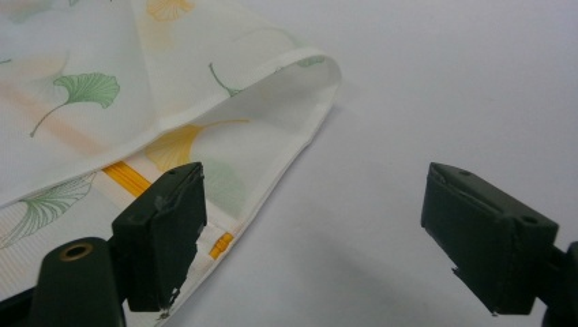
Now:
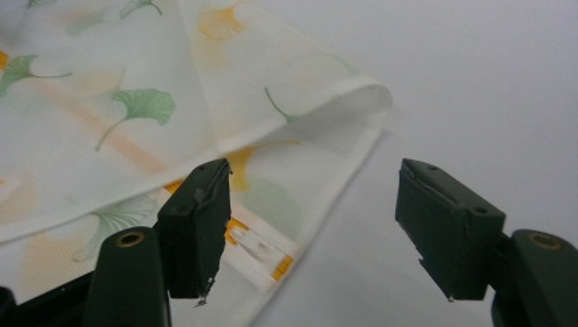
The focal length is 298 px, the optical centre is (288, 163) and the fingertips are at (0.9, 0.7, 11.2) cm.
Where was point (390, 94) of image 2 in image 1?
[338, 67]
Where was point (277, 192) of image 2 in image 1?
[221, 170]
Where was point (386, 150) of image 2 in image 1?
[337, 125]
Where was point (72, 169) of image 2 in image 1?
[2, 156]
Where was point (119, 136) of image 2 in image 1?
[57, 121]
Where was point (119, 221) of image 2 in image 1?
[49, 206]
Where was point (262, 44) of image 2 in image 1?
[209, 22]
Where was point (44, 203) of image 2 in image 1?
out of view
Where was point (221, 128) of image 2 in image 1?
[163, 106]
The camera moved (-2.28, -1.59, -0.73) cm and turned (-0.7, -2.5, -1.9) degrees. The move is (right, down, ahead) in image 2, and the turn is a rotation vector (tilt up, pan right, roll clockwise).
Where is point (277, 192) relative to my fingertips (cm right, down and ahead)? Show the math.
Same point in image 1: (221, 170)
Lens distortion: small
Without the rotation = (221, 170) rotated by (0.7, 2.5, 1.9) degrees = (234, 164)
Shift in x = 234 - 277 = -43 px
Pixels from centre = 234 - 288 = -54 px
Depth = (focal length * move right - pixels from centre * move ahead) / shift = (298 * (-2.28) - (-54) * (-0.73)) / (-43) = (-679.44 - 39.42) / (-43) = -718.86 / (-43) = 16.7 cm
Right of the camera = (x - centre x) * depth / focal length = (277 - 288) * 16.7 / 298 = -0.6 cm
Down from the camera = (y - centre y) * depth / focal length = (192 - 163) * 16.7 / 298 = 1.6 cm
Offset = (right, down, depth) - fingertips = (-0.6, 1.6, 16.7) - (0.9, 0.7, 11.2) = (-1.5, 0.9, 5.5) cm
Would closing now pinch that exact spot? no
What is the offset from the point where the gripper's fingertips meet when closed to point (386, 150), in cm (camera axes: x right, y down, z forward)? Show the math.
Same point in image 1: (337, 125)
Lens distortion: small
Without the rotation = (337, 125) rotated by (0.7, 2.5, 1.9) degrees = (352, 123)
Shift in x = 352 - 386 = -34 px
Pixels from centre = 352 - 288 = 64 px
Depth = (focal length * move right - pixels from centre * move ahead) / shift = (298 * (-2.28) - 64 * (-0.73)) / (-34) = (-679.44 - (-46.72)) / (-34) = -632.72 / (-34) = 18.6 cm
Right of the camera = (x - centre x) * depth / focal length = (386 - 288) * 18.6 / 298 = 6.1 cm
Down from the camera = (y - centre y) * depth / focal length = (150 - 163) * 18.6 / 298 = -0.8 cm
Offset = (right, down, depth) - fingertips = (6.1, -0.8, 18.6) - (0.9, 0.7, 11.2) = (5.2, -1.5, 7.4) cm
Would closing now pinch that exact spot? no
